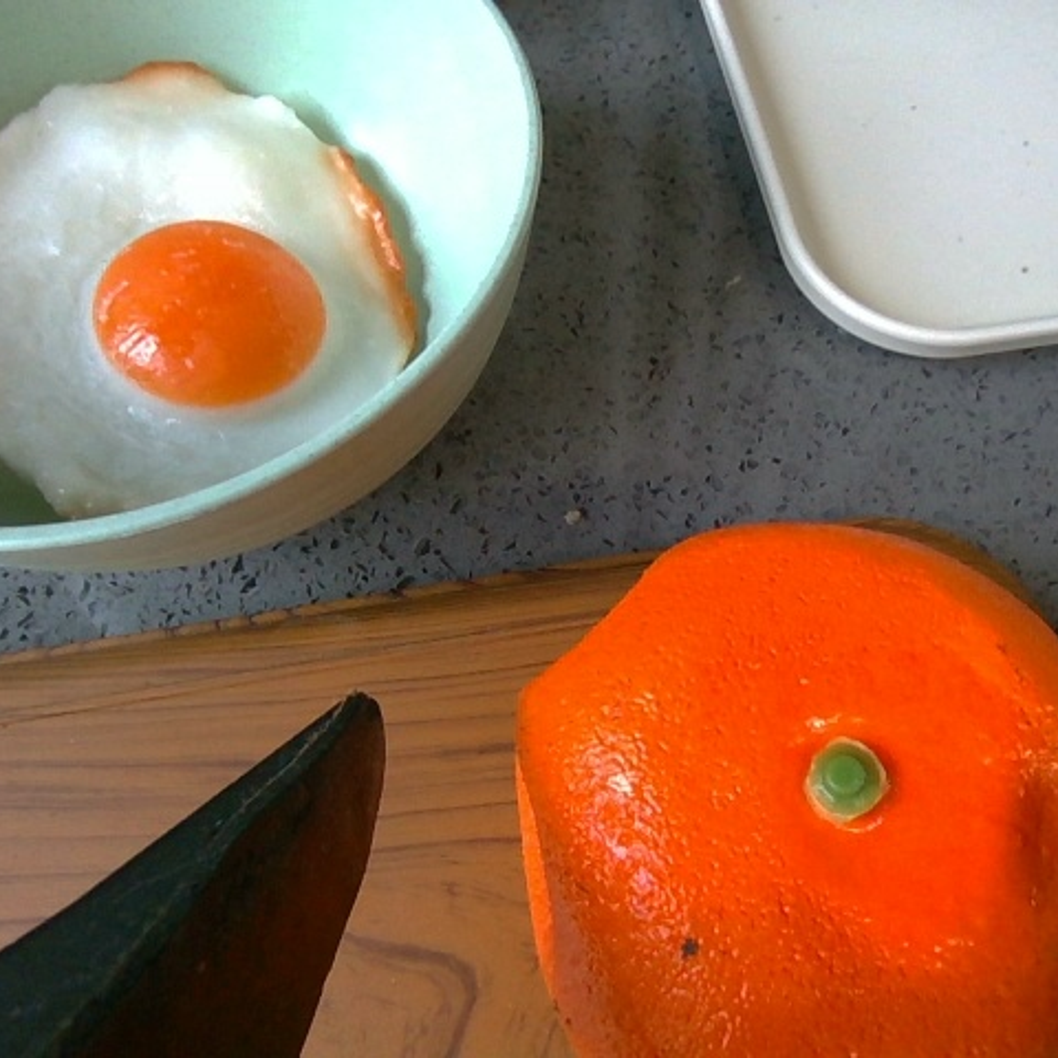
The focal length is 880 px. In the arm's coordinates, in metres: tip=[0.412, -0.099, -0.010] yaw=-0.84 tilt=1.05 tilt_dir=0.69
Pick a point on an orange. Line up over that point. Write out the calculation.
Orange: at (816, 827)
Where the gripper would land: (727, 726)
Error right in the picture ≈ 0.006 m
Error up in the picture ≈ -0.014 m
Picture right, in the arm's axes = (cos(yaw), sin(yaw)) = (cos(-0.84), sin(-0.84)) = (0.667, -0.745)
Picture up, in the arm's axes = (-sin(yaw), cos(yaw)) = (0.745, 0.667)
Move = error right × picture right + error up × picture up = 0.006 × (0.667, -0.745) + (-0.014) × (0.745, 0.667) = (-0.006, -0.014) m
Goal = tip + move = (0.412, -0.099) + (-0.006, -0.014) = (0.406, -0.113) m
Length of the move = √((-0.006)² + (-0.014)²) = 0.015 m
Lined up to begin with (within 0.02 m)? 0.015 < 0.02, so yes
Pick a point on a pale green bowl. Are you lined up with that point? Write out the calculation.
Pale green bowl: at (419, 87)
Where the gripper would land: (727, 726)
Error right in the picture ≈ -0.054 m
Error up in the picture ≈ 0.125 m
Picture right, in the arm's axes = (cos(yaw), sin(yaw)) = (cos(-0.84), sin(-0.84)) = (0.667, -0.745)
Picture up, in the arm's axes = (-sin(yaw), cos(yaw)) = (0.745, 0.667)
Move = error right × picture right + error up × picture up = -0.054 × (0.667, -0.745) + 0.125 × (0.745, 0.667) = (0.057, 0.124) m
Goal = tip + move = (0.412, -0.099) + (0.057, 0.124) = (0.469, 0.025) m
Length of the move = √(0.057² + 0.124²) = 0.136 m
Lined up (within 0.02 m)? 0.136 ≥ 0.02, so no
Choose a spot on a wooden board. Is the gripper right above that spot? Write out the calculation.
Wooden board: at (82, 748)
Where the gripper would land: (727, 726)
Error right in the picture ≈ -0.094 m
Error up in the picture ≈ 0.008 m, after correcting for the viewing angle (in raw pixels, the point is below the landing spot)
Picture right, in the arm's axes = (cos(yaw), sin(yaw)) = (cos(-0.84), sin(-0.84)) = (0.667, -0.745)
Picture up, in the arm's axes = (-sin(yaw), cos(yaw)) = (0.745, 0.667)
Move = error right × picture right + error up × picture up = -0.094 × (0.667, -0.745) + 0.008 × (0.745, 0.667) = (-0.057, 0.075) m
Goal = tip + move = (0.412, -0.099) + (-0.057, 0.075) = (0.355, -0.024) m
Length of the move = √((-0.057)² + 0.075²) = 0.094 m
Lined up (within 0.02 m)? 0.094 ≥ 0.02, so no
